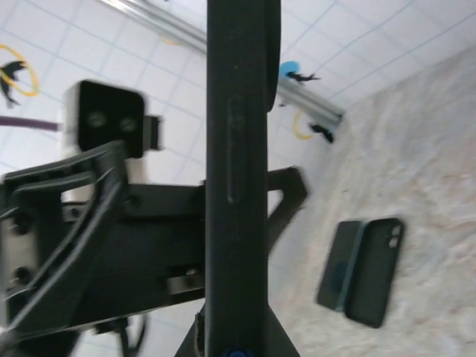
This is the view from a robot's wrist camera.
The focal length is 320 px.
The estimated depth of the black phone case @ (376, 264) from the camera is eighteen inches.
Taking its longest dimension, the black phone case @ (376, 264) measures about six inches.
